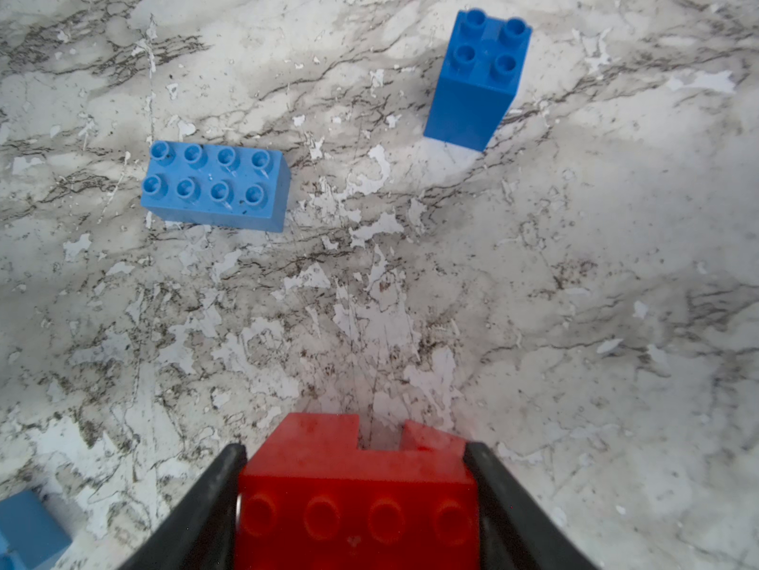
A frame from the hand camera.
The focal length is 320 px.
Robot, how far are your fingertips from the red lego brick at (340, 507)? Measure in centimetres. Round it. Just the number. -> 2
